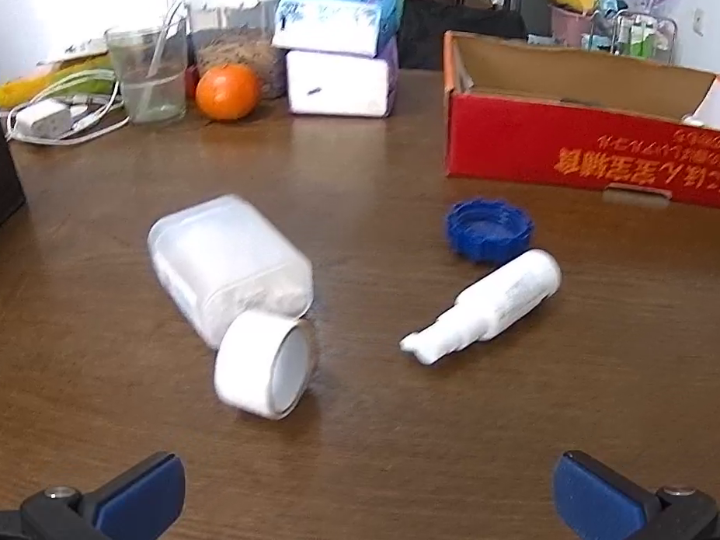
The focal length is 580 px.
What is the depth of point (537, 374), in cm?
28.7
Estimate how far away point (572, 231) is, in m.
0.394
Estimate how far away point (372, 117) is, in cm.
55.4
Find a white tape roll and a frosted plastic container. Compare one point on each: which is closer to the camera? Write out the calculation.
White tape roll: at (263, 365), depth ≈ 23.6 cm
Frosted plastic container: at (224, 263), depth ≈ 29.2 cm
Depths: 23.6 < 29.2
Answer: white tape roll
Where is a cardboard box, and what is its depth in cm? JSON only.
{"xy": [530, 113], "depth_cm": 40.6}
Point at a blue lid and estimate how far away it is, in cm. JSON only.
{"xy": [483, 228], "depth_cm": 37.7}
